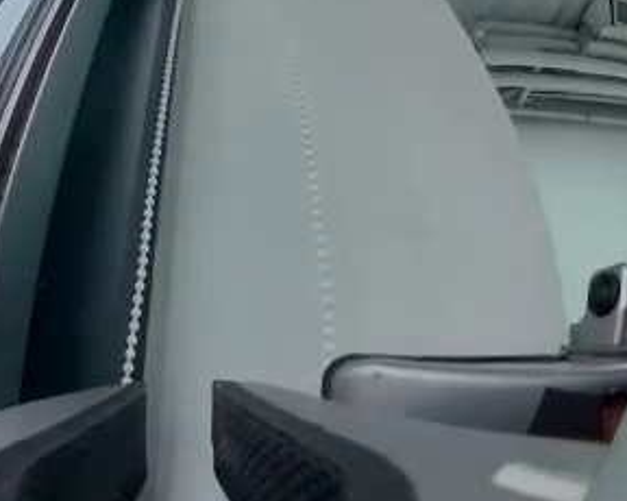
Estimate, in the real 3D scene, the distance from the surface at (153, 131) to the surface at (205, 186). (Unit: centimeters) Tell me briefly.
That's roughly 5.0 cm.
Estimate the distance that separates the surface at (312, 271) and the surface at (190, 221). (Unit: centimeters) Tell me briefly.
It's about 7.6 cm.
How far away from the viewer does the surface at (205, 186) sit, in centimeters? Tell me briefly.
Roughly 19.0 cm from the viewpoint.
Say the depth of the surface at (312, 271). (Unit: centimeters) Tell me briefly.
17.8 cm from the camera.
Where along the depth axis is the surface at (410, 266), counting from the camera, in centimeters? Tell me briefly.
Maybe 18.0 cm.
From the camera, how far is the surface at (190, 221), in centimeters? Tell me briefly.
The surface at (190, 221) sits about 18.3 cm away.
